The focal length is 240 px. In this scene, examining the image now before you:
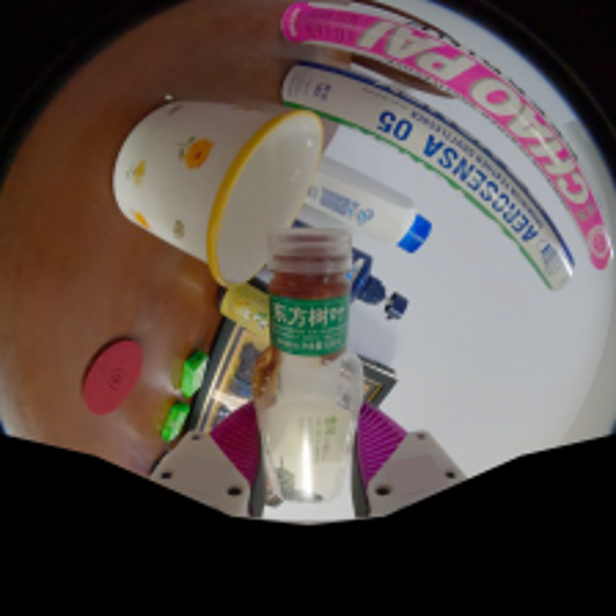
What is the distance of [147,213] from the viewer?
0.084 metres

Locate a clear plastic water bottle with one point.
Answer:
(306, 386)

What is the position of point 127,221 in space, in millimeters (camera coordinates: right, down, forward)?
(-116, -54, 112)

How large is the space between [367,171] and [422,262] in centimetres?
21.1

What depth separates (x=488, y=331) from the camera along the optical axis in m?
0.444

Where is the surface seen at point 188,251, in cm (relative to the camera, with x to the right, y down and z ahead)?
(-5.2, -2.4, 9.3)

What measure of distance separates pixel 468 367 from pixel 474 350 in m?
0.043

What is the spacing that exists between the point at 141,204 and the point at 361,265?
0.245 m

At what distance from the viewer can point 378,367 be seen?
1.421 feet

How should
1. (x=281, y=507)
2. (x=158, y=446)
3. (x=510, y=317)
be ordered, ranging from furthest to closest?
1. (x=281, y=507)
2. (x=510, y=317)
3. (x=158, y=446)

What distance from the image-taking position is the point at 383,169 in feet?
1.330

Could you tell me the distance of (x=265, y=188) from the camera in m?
0.084

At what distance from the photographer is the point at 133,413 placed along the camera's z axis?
0.697 feet

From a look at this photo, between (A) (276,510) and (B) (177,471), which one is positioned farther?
(A) (276,510)

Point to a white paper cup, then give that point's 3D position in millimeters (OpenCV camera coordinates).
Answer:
[215,182], at (-30, -39, 65)

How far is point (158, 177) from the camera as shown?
7.0cm

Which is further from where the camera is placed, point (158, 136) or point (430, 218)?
point (430, 218)

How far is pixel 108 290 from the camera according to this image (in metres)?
0.121

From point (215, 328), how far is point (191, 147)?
0.363 metres
